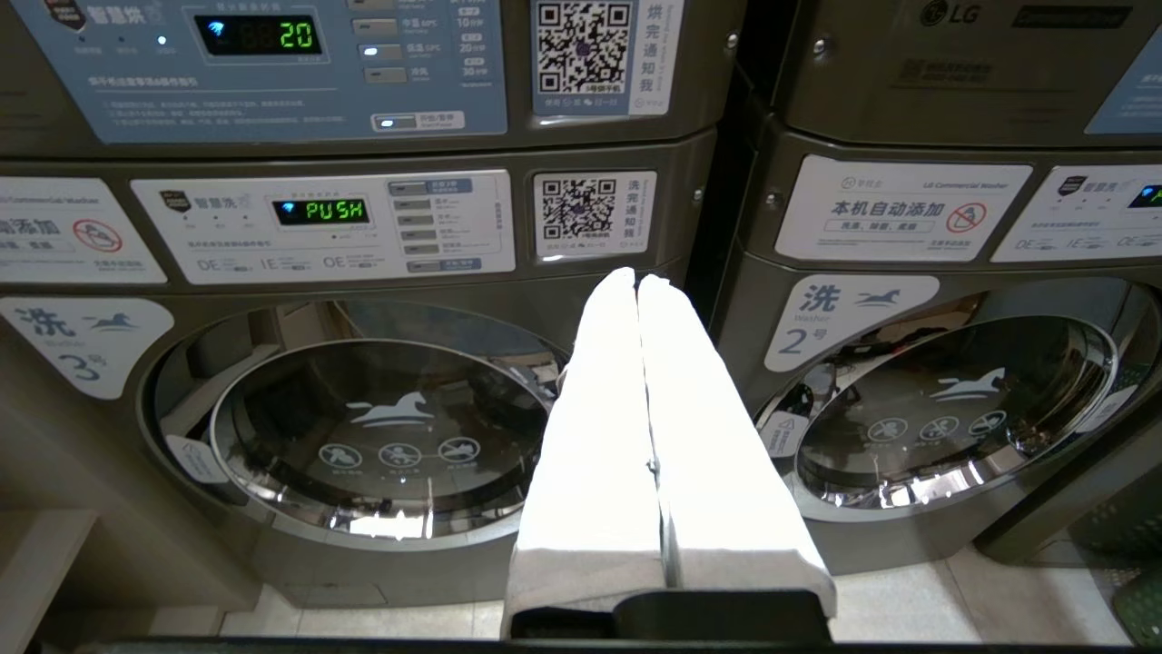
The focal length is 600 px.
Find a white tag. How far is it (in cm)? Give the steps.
Pixel: (873, 210)
Edges: (788, 206), (1001, 217)
Size in the image = √((1001 − 788)² + (217 − 206)²) = 213 px
Real size ≈ 19.2 cm
Distance from the camera = focal length × real size ÷ size in the image = 600 × 19.2 ÷ 213 = 54.1 cm
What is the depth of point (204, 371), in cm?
60.8
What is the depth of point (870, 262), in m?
0.562
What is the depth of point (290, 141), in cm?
41.8
